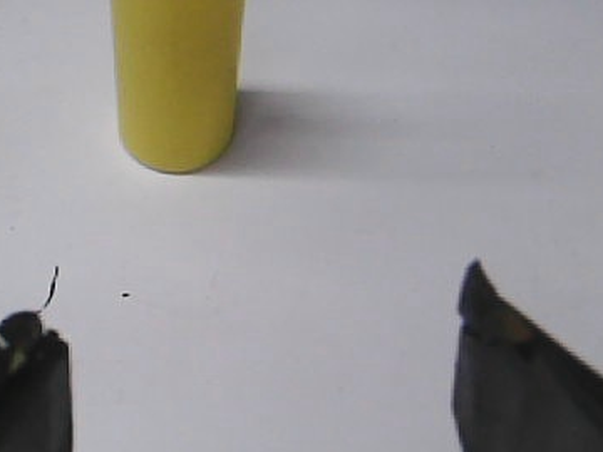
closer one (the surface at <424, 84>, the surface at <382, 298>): the surface at <382, 298>
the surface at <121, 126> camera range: 0.43 metres
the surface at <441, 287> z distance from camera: 0.42 metres
